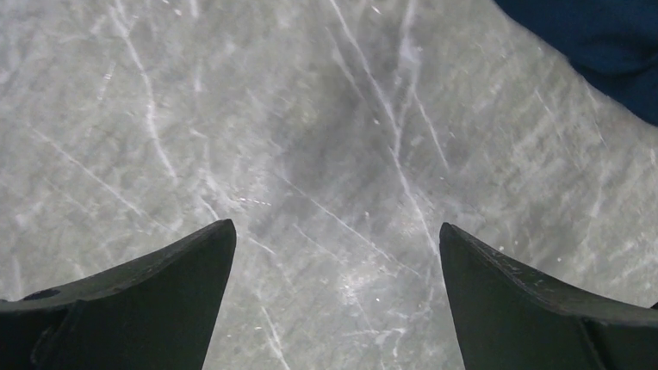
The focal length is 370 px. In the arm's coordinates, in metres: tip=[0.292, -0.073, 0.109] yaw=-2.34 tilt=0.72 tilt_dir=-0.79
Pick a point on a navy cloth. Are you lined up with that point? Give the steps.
Navy cloth: pixel (630, 26)
Going straight down, the gripper lands at: (339, 188)
Error right in the picture ≈ 0.176 m
Error up in the picture ≈ 0.105 m
Picture right, in the arm's axes = (cos(yaw), sin(yaw)) = (cos(-2.34), sin(-2.34)) = (-0.696, -0.718)
Picture up, in the arm's axes = (-sin(yaw), cos(yaw)) = (0.718, -0.696)
Move = error right × picture right + error up × picture up = 0.176 × (-0.696, -0.718) + 0.105 × (0.718, -0.696) = (-0.047, -0.199) m
New position = tip + move = (0.292, -0.073) + (-0.047, -0.199) = (0.245, -0.272) m
Distance to move = √((-0.047)² + (-0.199)²) = 0.204 m
Lined up (within 0.02 m)? 0.204 ≥ 0.02, so no
